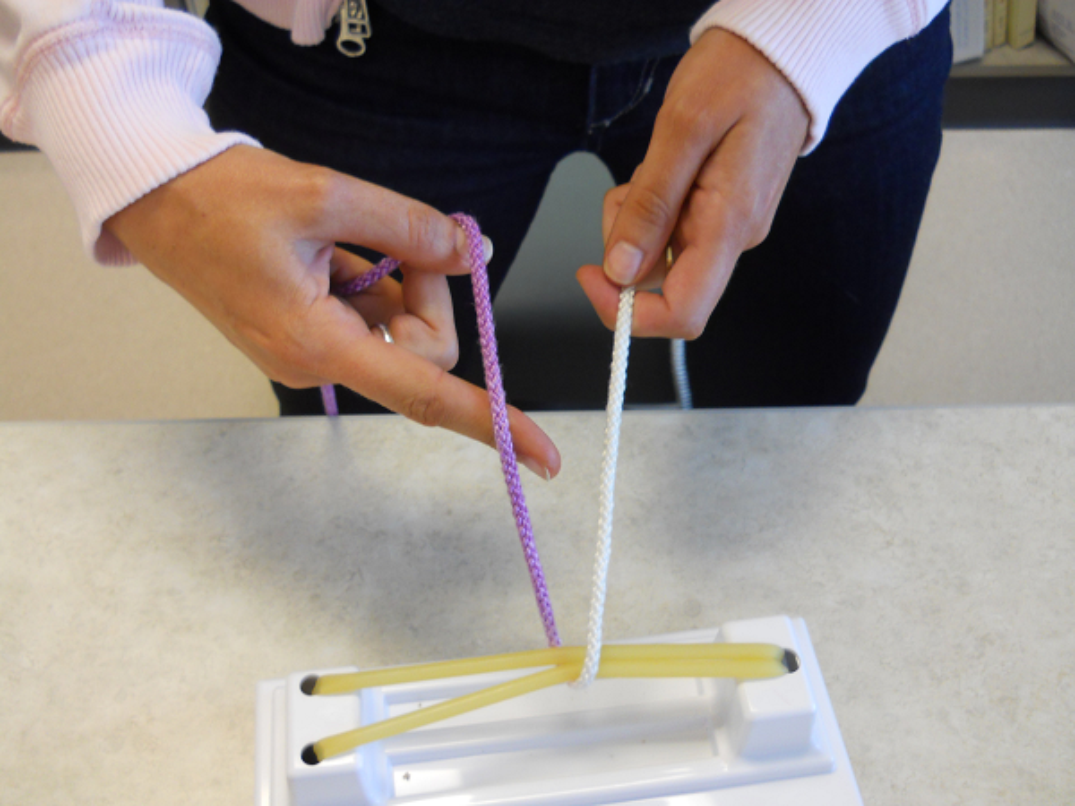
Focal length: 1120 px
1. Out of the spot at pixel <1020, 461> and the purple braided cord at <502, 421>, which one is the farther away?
the spot at pixel <1020, 461>
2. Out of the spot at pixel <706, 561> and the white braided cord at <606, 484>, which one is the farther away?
the spot at pixel <706, 561>
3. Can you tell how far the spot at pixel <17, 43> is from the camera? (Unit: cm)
41.1 centimetres
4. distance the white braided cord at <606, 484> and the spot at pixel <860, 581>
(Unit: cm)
12.3 centimetres
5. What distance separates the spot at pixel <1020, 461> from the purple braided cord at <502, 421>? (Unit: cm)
22.7 centimetres
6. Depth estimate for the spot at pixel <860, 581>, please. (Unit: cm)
43.6 centimetres
